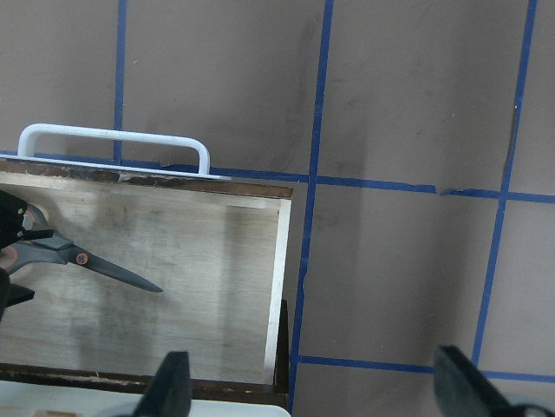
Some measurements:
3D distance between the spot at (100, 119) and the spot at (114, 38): 9.7 centimeters
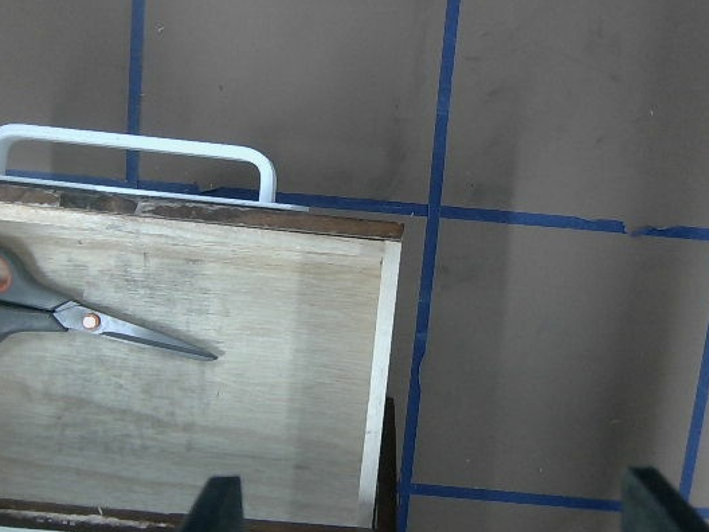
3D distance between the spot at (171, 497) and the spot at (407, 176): 28.5 centimeters
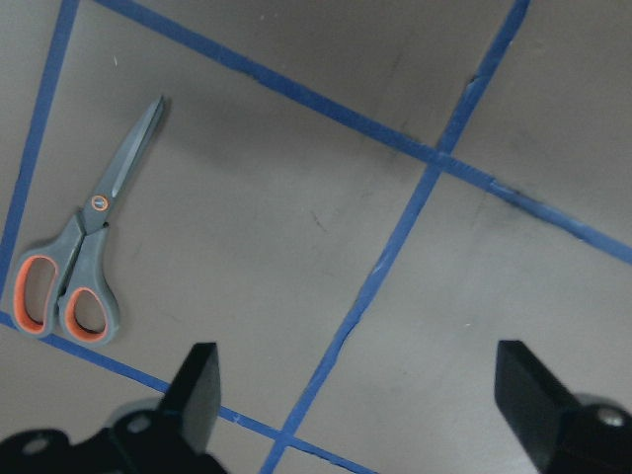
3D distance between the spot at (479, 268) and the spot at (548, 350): 7.7 centimeters
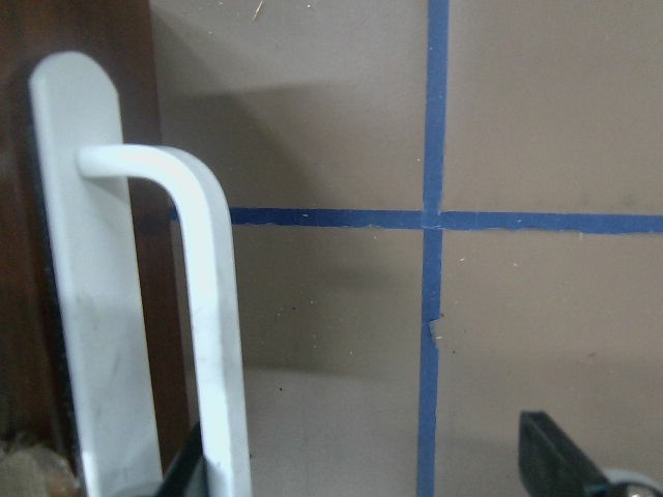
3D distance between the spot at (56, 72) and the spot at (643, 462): 31.0 centimeters
